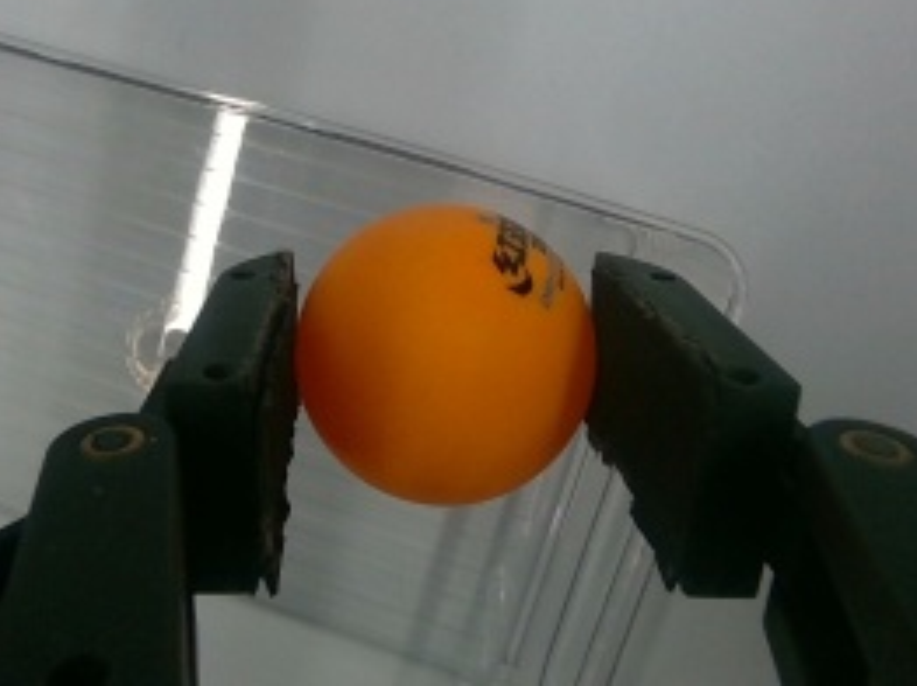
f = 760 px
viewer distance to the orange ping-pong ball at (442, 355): 0.080 m
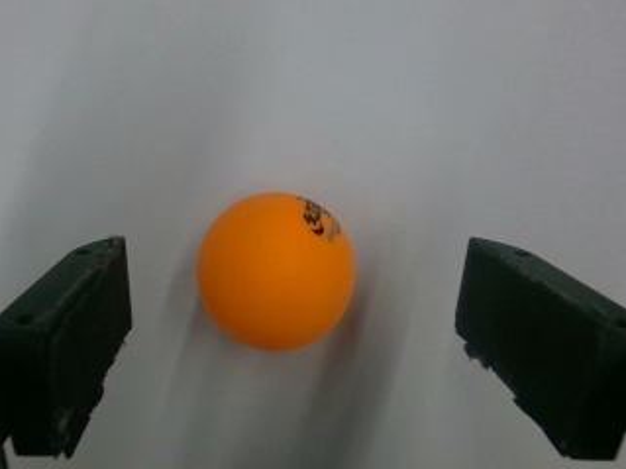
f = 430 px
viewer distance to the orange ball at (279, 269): 0.100 m
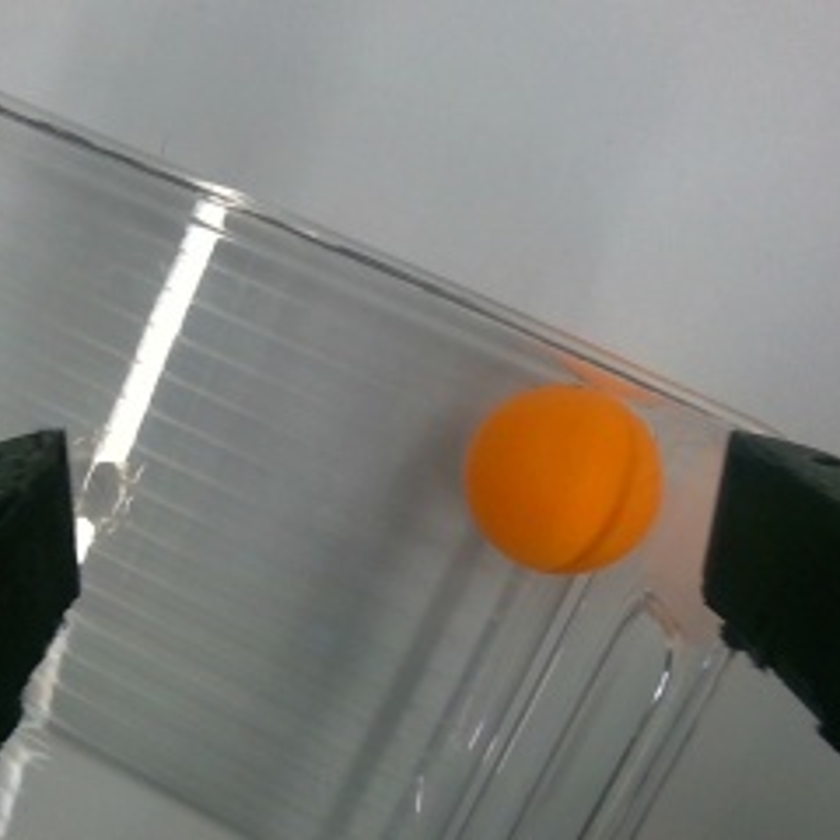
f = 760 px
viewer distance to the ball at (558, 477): 0.152 m
